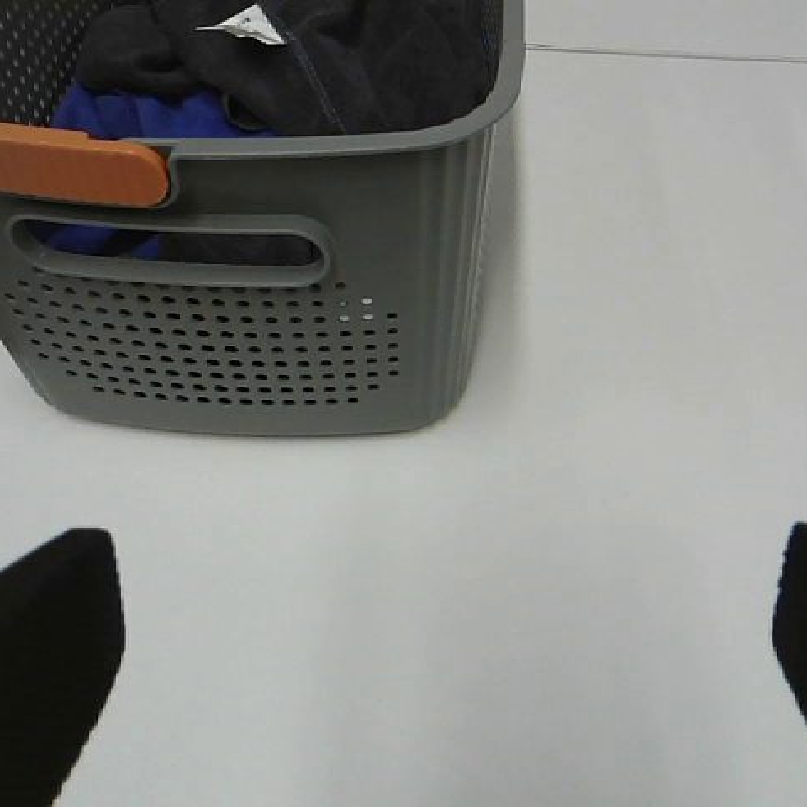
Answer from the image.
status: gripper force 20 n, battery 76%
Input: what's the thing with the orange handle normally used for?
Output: it's normally used for holding and carrying things like laundry.
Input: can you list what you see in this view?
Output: a grey basket with an orange handle, some black and blue fabric inside it, a white surface, and two dark gripper fingers at the edges.
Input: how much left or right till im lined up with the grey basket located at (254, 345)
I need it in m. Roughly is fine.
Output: Close to 0.08 meters left.
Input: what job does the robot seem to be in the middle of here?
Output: it looks like it's handling laundry, probably taking clothes out of or putting them into a container.
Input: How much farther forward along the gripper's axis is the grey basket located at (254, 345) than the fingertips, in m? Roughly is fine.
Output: 0.24 meters more.
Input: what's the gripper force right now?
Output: 20 n
